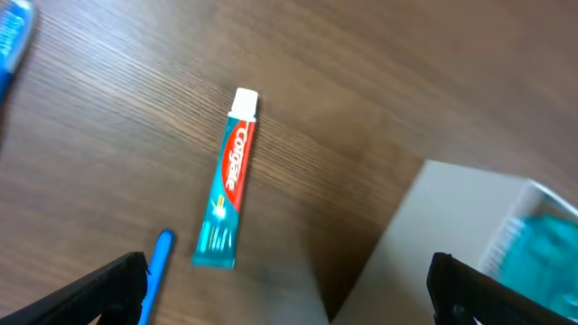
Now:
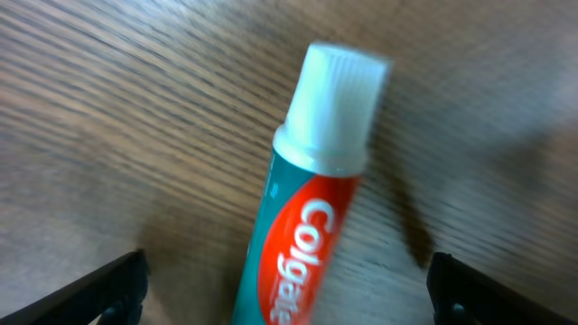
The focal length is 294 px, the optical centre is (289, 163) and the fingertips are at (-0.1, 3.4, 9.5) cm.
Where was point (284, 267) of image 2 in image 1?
[231, 156]
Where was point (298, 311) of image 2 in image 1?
[236, 180]
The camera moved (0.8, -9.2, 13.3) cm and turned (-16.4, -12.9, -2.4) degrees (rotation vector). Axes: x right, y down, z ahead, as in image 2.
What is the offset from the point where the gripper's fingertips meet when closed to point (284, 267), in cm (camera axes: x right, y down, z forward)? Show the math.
Match in image 1: (231, 156)
Lens distortion: small
With the camera's turn undone = (231, 156) rotated by (16.4, 12.9, 2.4) degrees = (299, 68)
Shift in y = 68 - 267 = -199 px
Pixels from centre = 68 - 163 = -95 px
Depth = (focal length * move down - pixels from centre * move ahead) / shift = (294 * (-9.2) - (-95) * 13.3) / (-199) = (-2704.8 - (-1263.5)) / (-199) = -1441.3 / (-199) = 7.2 cm
Right of the camera = (x - centre x) * depth / focal length = (284 - 289) * 7.2 / 294 = -0.1 cm
Down from the camera = (y - centre y) * depth / focal length = (267 - 163) * 7.2 / 294 = 2.5 cm
Offset = (right, down, depth) - fingertips = (-0.1, 2.5, 7.2) - (-0.1, 3.4, 9.5) = (0.0, -0.9, -2.3) cm
Between the fingers? maybe
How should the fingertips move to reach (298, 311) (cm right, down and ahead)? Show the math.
Match in image 1: (236, 180)
Lens distortion: small
With the camera's turn undone = (236, 180) rotated by (16.4, 12.9, 2.4) degrees = (304, 94)
Shift in y = 94 - 311 = -217 px
Pixels from centre = 94 - 163 = -69 px
Depth = (focal length * move down - pixels from centre * move ahead) / shift = (294 * (-9.2) - (-69) * 13.3) / (-217) = (-2704.8 - (-917.7)) / (-217) = -1787.1 / (-217) = 8.2 cm
Right of the camera = (x - centre x) * depth / focal length = (298 - 289) * 8.2 / 294 = 0.3 cm
Down from the camera = (y - centre y) * depth / focal length = (311 - 163) * 8.2 / 294 = 4.1 cm
Offset = (right, down, depth) - fingertips = (0.3, 4.1, 8.2) - (-0.1, 3.4, 9.5) = (0.4, 0.7, -1.3) cm
Between the fingers? yes
